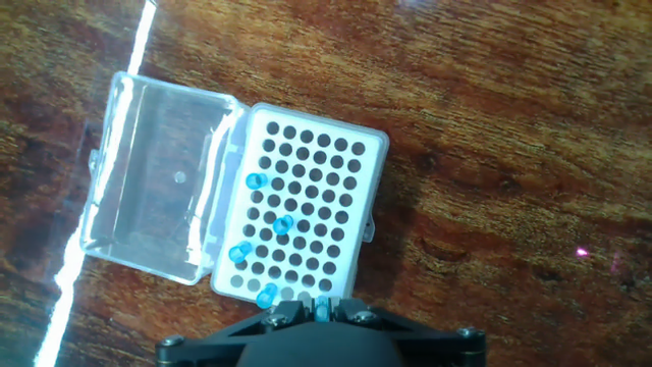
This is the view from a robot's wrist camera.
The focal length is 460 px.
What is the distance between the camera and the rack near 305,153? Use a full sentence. The rack near 305,153 appears at a camera distance of 27.4 centimeters.
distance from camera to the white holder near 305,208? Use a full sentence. Looking through the camera, the white holder near 305,208 is about 27.5 centimeters away.
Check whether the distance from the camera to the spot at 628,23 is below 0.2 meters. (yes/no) no
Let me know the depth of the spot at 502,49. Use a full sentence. In this image, the depth of the spot at 502,49 is roughly 32.1 centimeters.
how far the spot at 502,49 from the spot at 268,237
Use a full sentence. Measured in 3D, the distance from the spot at 502,49 to the spot at 268,237 is 20.5 centimeters.
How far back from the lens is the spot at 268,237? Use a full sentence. The spot at 268,237 is at a depth of 27.7 centimeters.
